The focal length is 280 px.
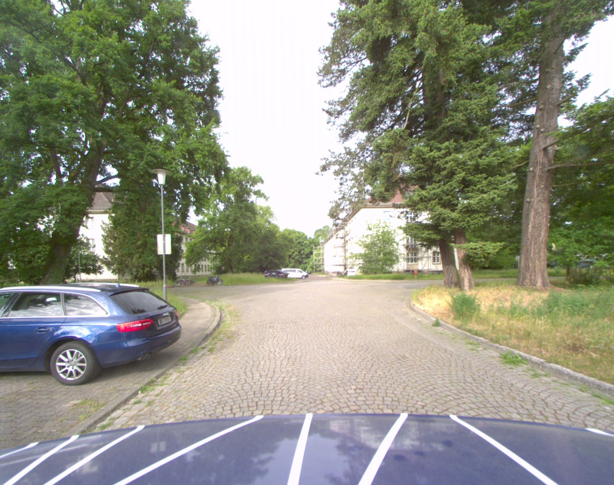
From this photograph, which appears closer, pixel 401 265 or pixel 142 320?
pixel 142 320

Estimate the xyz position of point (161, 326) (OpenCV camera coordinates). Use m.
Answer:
(-2.49, 1.44, 4.70)

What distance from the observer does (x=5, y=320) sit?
409 cm

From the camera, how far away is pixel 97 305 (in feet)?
13.9

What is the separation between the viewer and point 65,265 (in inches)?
770

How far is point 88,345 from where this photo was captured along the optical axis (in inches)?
153

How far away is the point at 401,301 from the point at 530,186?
7.27m

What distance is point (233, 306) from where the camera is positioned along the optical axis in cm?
1386

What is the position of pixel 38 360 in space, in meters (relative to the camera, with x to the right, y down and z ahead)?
(-3.75, 1.65, 3.80)

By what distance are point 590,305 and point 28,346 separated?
11467 millimetres

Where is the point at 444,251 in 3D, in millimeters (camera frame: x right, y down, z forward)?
(7013, 485, 14253)

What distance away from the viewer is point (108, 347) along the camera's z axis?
3.97 meters

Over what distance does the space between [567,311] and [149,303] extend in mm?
9627

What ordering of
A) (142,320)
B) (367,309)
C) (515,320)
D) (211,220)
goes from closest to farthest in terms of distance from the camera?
(142,320) → (515,320) → (367,309) → (211,220)

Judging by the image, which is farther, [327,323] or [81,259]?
[81,259]

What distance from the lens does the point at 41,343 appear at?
12.7 ft

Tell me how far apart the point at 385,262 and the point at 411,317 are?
30678 millimetres

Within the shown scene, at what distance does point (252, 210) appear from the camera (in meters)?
55.8

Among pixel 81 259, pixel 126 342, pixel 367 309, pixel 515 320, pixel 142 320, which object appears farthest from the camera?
pixel 81 259

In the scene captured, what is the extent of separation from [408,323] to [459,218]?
5063 millimetres

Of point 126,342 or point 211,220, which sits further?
point 211,220

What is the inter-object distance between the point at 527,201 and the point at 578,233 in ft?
8.18

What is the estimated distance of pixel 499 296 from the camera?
34.6 ft
